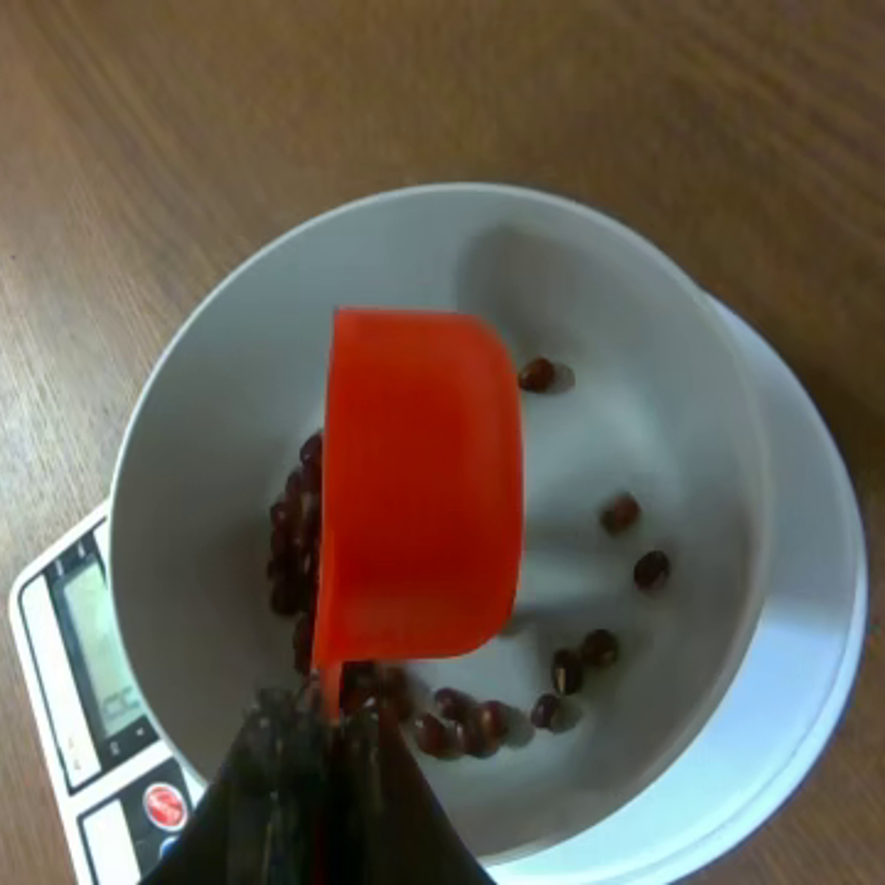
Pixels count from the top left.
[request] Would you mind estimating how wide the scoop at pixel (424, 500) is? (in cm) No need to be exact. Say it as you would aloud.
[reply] Three centimetres
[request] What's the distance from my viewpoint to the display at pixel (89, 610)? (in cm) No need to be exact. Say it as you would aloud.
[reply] Twenty-four centimetres
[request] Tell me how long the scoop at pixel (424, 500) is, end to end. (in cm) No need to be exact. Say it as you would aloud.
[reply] Five centimetres
